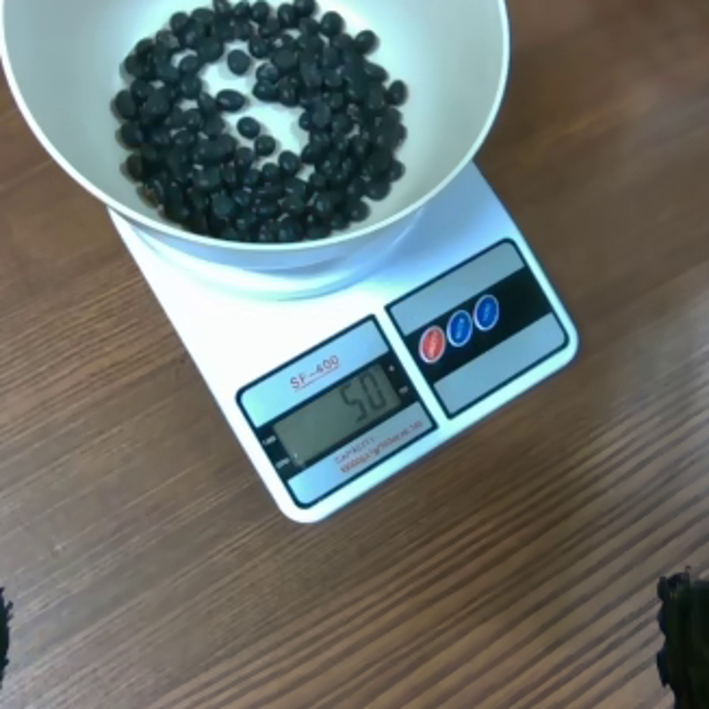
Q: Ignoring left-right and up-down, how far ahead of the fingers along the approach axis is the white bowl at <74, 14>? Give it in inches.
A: 8.4 inches
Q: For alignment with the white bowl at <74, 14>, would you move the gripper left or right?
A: Left
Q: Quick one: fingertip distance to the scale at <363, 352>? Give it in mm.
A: 204 millimeters
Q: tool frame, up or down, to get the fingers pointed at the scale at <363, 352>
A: Down
